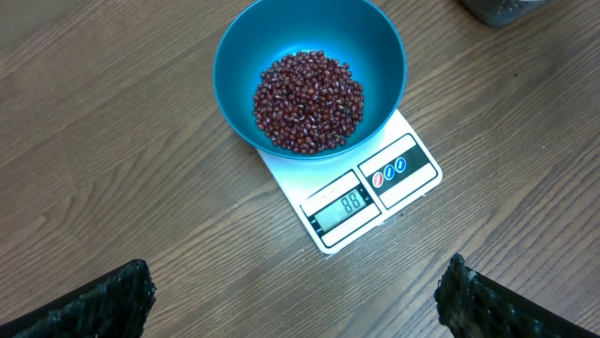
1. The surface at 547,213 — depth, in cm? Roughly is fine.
32 cm
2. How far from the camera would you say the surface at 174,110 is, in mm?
377 mm
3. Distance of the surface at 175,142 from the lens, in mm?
367 mm
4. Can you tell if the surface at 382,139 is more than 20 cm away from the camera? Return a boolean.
True
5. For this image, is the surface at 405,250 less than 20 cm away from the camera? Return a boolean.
False
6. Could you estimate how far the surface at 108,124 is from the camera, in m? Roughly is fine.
0.38 m
